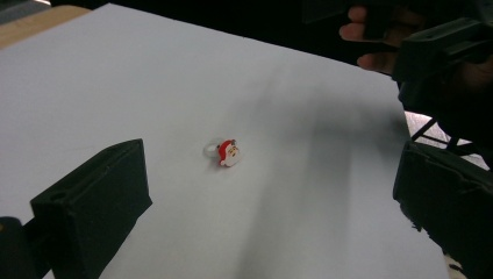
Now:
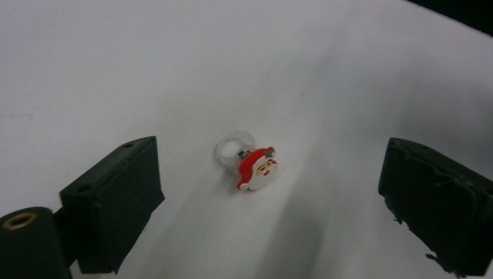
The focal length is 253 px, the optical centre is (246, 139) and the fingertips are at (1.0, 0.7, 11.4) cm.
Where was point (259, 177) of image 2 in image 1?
[230, 157]
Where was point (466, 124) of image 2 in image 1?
[353, 123]
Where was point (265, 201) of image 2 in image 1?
[236, 172]
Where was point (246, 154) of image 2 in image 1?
[220, 144]
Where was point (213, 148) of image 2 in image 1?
[202, 149]
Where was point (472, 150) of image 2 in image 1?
[357, 137]
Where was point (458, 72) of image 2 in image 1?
[346, 95]
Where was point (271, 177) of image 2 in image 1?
[237, 158]
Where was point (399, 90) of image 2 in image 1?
[309, 109]
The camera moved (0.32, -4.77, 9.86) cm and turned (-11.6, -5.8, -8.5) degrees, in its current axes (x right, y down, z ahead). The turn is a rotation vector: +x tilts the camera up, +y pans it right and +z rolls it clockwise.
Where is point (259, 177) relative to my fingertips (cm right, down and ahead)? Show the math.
In image 1: (230, 157)
Lens distortion: small
With the camera's turn undone = (230, 157) rotated by (11.6, 5.8, 8.5) degrees = (257, 105)
Disparity in y = 105 - 177 = -72 px
Pixels from centre = 105 - 139 = -34 px
Depth = (focal length * move down - pixels from centre * move ahead) / disparity = (253 * (-4.77) - (-34) * 9.86) / (-72) = (-1206.81 - (-335.24)) / (-72) = -871.57 / (-72) = 12.1 cm
Right of the camera = (x - centre x) * depth / focal length = (259 - 246) * 12.1 / 253 = 0.6 cm
Down from the camera = (y - centre y) * depth / focal length = (177 - 139) * 12.1 / 253 = 1.8 cm
From the fingertips = (right, down, depth) - fingertips = (0.6, 1.8, 12.1) - (1.0, 0.7, 11.4) = (-0.4, 1.1, 0.7) cm
Between the fingers? maybe
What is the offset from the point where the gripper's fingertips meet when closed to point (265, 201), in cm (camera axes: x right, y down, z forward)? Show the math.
In image 1: (236, 172)
Lens distortion: small
With the camera's turn undone = (236, 172) rotated by (11.6, 5.8, 8.5) degrees = (261, 121)
Disparity in y = 121 - 201 = -80 px
Pixels from centre = 121 - 139 = -18 px
Depth = (focal length * move down - pixels from centre * move ahead) / disparity = (253 * (-4.77) - (-18) * 9.86) / (-80) = (-1206.81 - (-177.48)) / (-80) = -1029.33 / (-80) = 12.9 cm
Right of the camera = (x - centre x) * depth / focal length = (265 - 246) * 12.9 / 253 = 1.0 cm
Down from the camera = (y - centre y) * depth / focal length = (201 - 139) * 12.9 / 253 = 3.2 cm
From the fingertips = (right, down, depth) - fingertips = (1.0, 3.2, 12.9) - (1.0, 0.7, 11.4) = (0.0, 2.5, 1.5) cm
Between the fingers? no
